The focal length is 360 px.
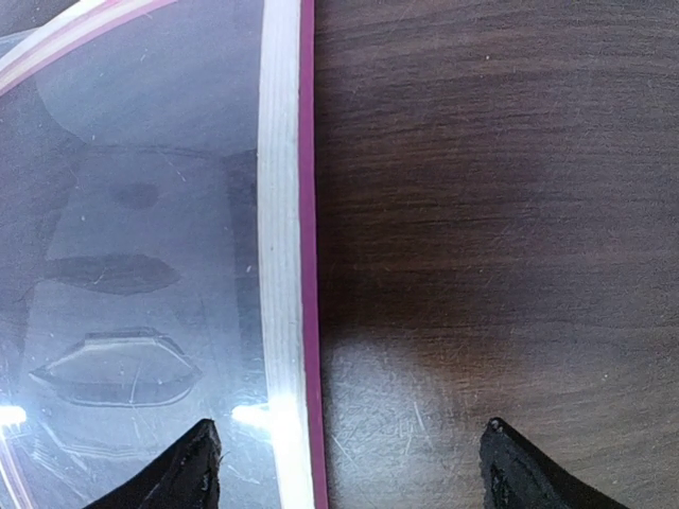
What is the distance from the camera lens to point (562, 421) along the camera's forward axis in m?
0.118

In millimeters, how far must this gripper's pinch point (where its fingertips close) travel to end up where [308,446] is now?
51

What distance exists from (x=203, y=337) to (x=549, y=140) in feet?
0.536

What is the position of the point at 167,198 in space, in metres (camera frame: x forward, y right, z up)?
(0.148, -0.080, 0.024)

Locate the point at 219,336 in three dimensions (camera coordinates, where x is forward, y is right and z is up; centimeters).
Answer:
(14.6, -5.4, -3.6)

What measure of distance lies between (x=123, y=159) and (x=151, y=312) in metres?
0.077

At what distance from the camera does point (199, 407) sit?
0.150m

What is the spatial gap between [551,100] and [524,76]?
14mm

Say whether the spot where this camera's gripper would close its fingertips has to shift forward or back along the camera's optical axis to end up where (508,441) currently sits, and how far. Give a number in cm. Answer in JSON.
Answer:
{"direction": "back", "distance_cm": 1.7}

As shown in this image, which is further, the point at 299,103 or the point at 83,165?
the point at 83,165

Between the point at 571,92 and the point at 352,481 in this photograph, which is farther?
the point at 352,481

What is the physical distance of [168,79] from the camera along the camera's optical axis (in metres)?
0.147

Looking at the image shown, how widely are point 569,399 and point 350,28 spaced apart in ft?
0.578

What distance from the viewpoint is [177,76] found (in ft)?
0.477

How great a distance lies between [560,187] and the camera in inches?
4.57

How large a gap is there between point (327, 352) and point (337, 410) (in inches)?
1.01

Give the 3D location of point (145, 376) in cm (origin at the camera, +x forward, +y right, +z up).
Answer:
(15.6, -10.1, -6.3)

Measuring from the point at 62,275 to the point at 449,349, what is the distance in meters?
0.211

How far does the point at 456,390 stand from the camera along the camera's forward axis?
0.417 ft

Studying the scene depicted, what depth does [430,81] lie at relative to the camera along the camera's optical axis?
0.124 meters

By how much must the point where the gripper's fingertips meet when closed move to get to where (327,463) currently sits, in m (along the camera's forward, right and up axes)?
(0.047, -0.009, -0.038)

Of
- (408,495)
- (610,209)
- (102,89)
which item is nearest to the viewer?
(610,209)

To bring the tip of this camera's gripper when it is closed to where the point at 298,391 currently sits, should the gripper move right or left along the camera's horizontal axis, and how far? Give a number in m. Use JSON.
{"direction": "left", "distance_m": 0.019}

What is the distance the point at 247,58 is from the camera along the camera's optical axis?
13.8 cm

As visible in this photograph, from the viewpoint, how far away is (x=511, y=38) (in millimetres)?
116

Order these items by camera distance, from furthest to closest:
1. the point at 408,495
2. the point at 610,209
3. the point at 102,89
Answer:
the point at 102,89 > the point at 408,495 > the point at 610,209

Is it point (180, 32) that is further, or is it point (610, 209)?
point (180, 32)
